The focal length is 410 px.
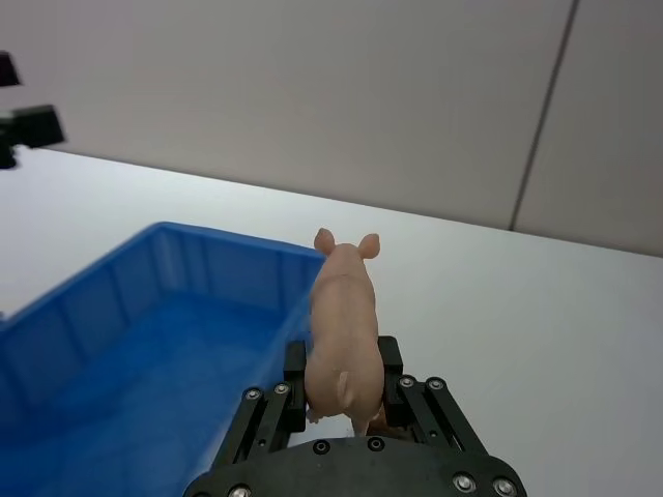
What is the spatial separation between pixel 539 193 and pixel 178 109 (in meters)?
0.51

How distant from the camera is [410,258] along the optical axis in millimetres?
465

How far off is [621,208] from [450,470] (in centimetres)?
50.6

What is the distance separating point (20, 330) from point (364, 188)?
0.43 metres

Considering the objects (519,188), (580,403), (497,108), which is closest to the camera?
(580,403)

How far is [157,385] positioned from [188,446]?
0.06m

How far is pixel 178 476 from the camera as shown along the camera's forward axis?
9.58 inches

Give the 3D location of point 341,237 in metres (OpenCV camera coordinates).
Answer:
(0.013, -0.014, 0.500)

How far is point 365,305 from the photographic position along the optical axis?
158mm

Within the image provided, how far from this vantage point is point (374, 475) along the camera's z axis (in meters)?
0.10

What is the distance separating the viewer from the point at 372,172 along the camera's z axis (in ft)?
1.84

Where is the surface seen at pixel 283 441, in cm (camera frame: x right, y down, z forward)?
(-1.4, 5.9, 12.5)

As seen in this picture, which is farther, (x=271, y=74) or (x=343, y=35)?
(x=271, y=74)

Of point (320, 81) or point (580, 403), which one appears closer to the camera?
point (580, 403)

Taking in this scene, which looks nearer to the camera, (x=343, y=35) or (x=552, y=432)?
(x=552, y=432)

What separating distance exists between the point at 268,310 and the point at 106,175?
0.42 metres

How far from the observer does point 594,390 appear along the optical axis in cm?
31.3

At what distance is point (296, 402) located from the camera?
137mm

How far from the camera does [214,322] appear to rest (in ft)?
1.18

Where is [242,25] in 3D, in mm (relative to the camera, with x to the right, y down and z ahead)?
(-110, -283, 512)

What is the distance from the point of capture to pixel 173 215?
53.1 centimetres

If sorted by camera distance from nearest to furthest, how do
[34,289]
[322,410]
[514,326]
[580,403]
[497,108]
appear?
[322,410] → [580,403] → [514,326] → [34,289] → [497,108]

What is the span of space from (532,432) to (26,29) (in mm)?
822
